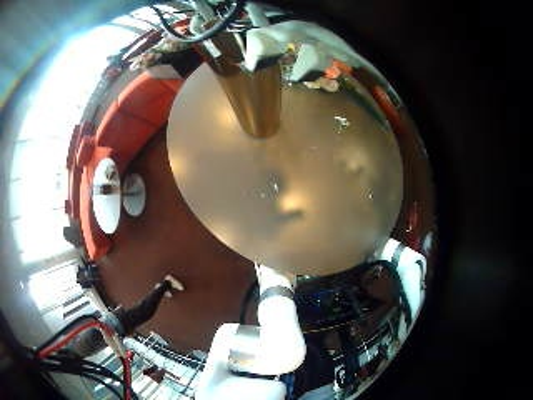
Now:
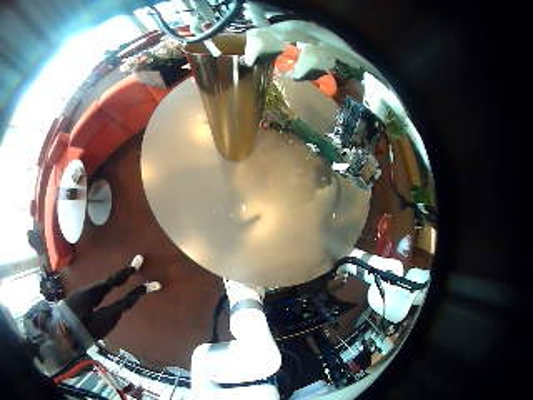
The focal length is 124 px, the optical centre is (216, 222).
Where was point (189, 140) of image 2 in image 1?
[213, 124]
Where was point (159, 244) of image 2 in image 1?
[192, 231]
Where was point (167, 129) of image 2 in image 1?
[189, 116]
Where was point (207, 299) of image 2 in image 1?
[237, 287]
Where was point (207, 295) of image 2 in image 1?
[237, 284]
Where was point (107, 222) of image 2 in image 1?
[142, 213]
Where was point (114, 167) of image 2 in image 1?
[144, 161]
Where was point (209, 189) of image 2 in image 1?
[238, 171]
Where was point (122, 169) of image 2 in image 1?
[152, 163]
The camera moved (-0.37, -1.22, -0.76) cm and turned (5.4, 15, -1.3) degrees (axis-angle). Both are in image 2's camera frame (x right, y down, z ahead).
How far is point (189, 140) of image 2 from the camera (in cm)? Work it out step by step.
Match in image 1: (213, 124)
Lens distortion: too large to triangulate
Depth by eye ≈ 32.8 cm
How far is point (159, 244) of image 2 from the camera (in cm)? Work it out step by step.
Match in image 1: (192, 231)
Lens distortion: small
With the camera's turn undone = (192, 231) rotated by (-5.4, -15, 1.3) degrees = (155, 243)
Shift in x = 155 − 159 = -4 px, too small to triangulate
Depth by eye ≈ 124.4 cm
